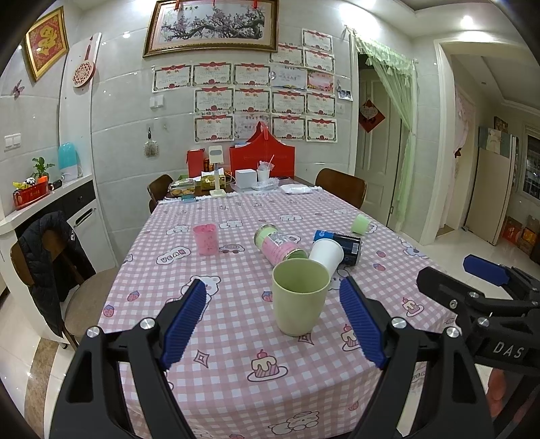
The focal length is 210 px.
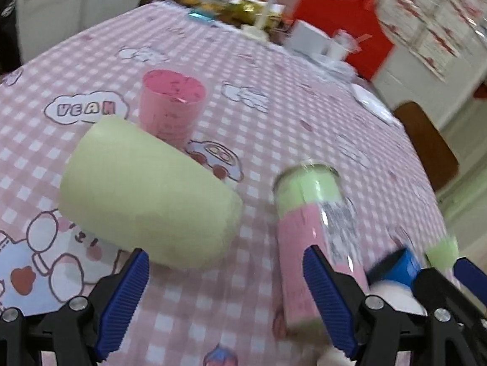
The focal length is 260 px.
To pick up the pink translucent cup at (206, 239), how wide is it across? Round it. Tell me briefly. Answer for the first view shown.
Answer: Somewhere near 6 centimetres.
